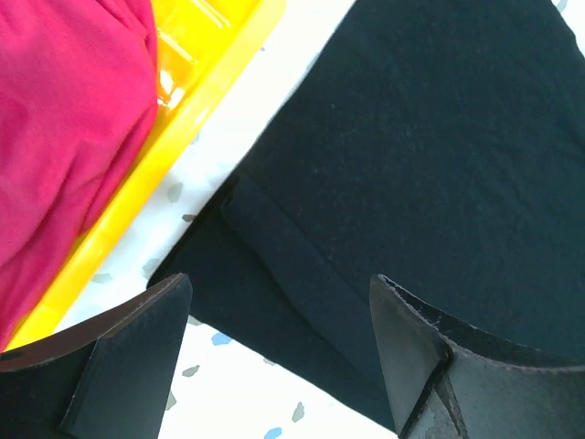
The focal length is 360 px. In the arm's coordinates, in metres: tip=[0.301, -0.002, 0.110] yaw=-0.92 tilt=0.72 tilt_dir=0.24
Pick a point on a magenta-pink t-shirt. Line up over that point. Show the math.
Magenta-pink t-shirt: at (64, 119)
Where the gripper would land: (235, 231)
Error right in the image ≈ -0.082 m
Error up in the image ≈ 0.066 m
Image right, in the arm's axes = (cos(yaw), sin(yaw)) = (cos(-0.92), sin(-0.92)) = (0.606, -0.796)
Image up, in the arm's axes = (-sin(yaw), cos(yaw)) = (0.796, 0.606)
Move = error right × image right + error up × image up = -0.082 × (0.606, -0.796) + 0.066 × (0.796, 0.606) = (0.003, 0.105) m
Target = tip + move = (0.301, -0.002) + (0.003, 0.105) = (0.304, 0.103) m
Length of the move = √(0.003² + 0.105²) = 0.105 m
Lined up before moving (within 0.02 m)? 0.105 ≥ 0.02, so no
